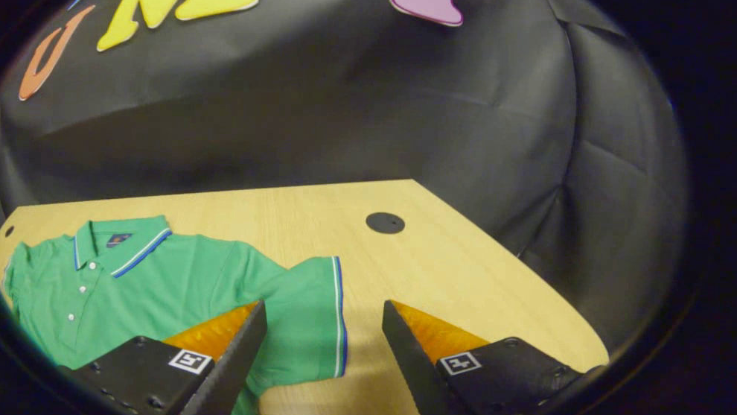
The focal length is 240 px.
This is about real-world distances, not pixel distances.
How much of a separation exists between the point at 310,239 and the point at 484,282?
0.218 meters

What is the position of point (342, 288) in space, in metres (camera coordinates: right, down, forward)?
(-0.022, 0.084, 0.206)

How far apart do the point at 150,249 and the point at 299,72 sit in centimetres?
34.7

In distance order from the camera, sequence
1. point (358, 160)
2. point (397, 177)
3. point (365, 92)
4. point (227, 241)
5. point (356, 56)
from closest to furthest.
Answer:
point (227, 241), point (356, 56), point (365, 92), point (358, 160), point (397, 177)

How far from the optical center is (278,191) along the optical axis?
39.4 cm

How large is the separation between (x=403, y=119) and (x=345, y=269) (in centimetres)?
30.9

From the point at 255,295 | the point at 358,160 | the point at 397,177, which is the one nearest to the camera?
the point at 255,295

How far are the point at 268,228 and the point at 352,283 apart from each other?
14.1 centimetres

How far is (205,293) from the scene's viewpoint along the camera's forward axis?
0.162 m

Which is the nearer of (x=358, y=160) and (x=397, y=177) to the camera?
(x=358, y=160)

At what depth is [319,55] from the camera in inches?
11.32

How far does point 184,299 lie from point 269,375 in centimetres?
10.9

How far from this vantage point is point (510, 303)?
212mm

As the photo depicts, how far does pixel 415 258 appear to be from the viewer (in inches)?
10.70

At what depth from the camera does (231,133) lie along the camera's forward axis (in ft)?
1.037

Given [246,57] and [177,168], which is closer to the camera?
[246,57]

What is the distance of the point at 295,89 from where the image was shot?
31.3cm

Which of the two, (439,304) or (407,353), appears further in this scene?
(439,304)

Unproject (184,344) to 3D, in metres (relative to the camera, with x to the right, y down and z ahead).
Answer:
(-0.079, 0.074, 0.066)

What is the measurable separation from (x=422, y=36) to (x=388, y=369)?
49.9 cm

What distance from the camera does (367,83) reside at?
341mm

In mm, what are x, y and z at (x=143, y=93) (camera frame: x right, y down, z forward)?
(-341, -206, 198)

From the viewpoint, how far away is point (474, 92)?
0.379 meters
